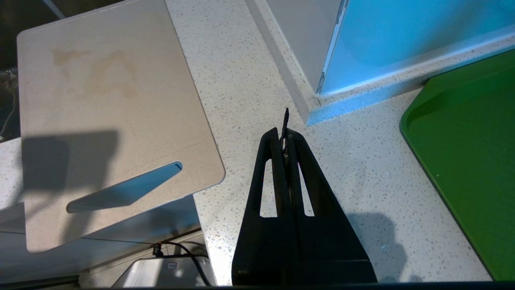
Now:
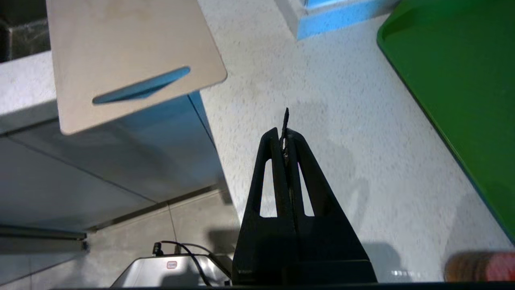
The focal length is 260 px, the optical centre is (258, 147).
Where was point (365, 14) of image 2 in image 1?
[386, 95]
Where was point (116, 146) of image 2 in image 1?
hidden
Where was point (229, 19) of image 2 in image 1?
[227, 96]
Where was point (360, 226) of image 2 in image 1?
out of view
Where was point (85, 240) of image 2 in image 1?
[78, 280]
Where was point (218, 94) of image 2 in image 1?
[214, 201]
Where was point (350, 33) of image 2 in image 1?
[368, 117]
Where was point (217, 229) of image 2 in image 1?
hidden
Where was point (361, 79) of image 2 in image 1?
[383, 180]
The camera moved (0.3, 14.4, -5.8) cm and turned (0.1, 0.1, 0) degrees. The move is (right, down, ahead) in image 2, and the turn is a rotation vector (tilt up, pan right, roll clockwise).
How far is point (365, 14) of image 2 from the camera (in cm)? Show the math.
Same point in image 1: (386, 95)
Lens distortion: small
Without the rotation = (386, 95) rotated by (-0.1, -0.1, 0) degrees = (385, 96)
Disparity in y = 96 - 14 = 82 px
Pixels from centre = 96 - 147 = -51 px
Depth = (focal length × move down - pixels from centre × move ahead) / disparity = (260 × 14.4 - (-51) × (-5.8)) / 82 = (3744 - 295.8) / 82 = 3448.2 / 82 = 42.1 cm
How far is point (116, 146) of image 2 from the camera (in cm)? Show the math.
Same point in image 1: hidden, so can't triangulate
Estimated depth ≈ 54.4 cm
